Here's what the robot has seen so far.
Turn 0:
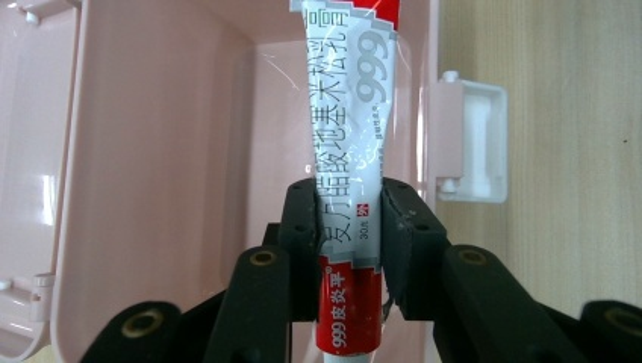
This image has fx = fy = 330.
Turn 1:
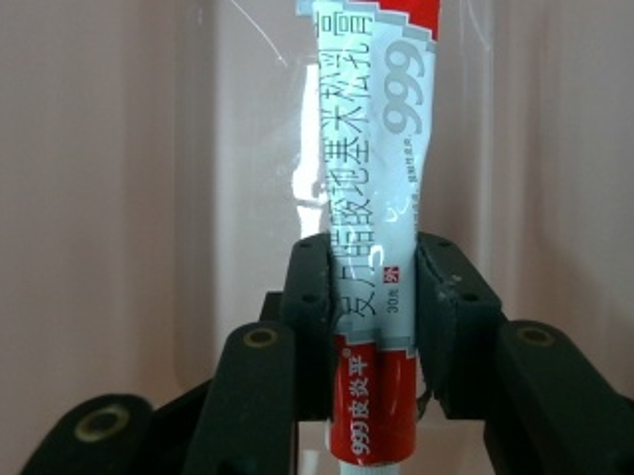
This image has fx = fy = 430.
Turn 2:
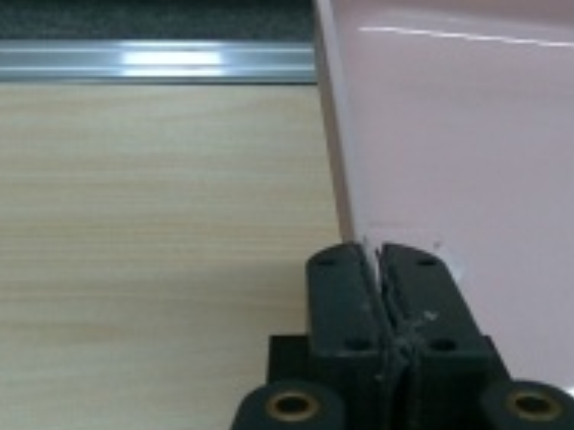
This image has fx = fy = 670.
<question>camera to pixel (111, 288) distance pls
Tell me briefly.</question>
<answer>That's 235 mm.</answer>
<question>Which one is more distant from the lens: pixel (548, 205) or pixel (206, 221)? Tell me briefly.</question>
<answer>That would be pixel (206, 221).</answer>
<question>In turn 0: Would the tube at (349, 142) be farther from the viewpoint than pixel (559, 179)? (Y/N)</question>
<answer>N</answer>
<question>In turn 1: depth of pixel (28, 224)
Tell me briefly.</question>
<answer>I'd estimate 138 mm.</answer>
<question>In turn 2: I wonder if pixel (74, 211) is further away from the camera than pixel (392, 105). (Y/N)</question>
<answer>Y</answer>
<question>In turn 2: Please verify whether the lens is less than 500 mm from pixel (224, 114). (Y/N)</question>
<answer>Y</answer>
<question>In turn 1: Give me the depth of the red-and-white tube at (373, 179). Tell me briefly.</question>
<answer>I'd say 84 mm.</answer>
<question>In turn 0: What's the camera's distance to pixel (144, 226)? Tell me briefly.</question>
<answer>191 mm or so.</answer>
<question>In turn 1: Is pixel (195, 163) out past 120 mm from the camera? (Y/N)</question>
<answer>Y</answer>
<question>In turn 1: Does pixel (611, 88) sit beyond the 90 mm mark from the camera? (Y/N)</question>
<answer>Y</answer>
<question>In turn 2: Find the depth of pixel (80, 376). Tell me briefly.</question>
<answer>Pixel (80, 376) sits about 216 mm away.</answer>
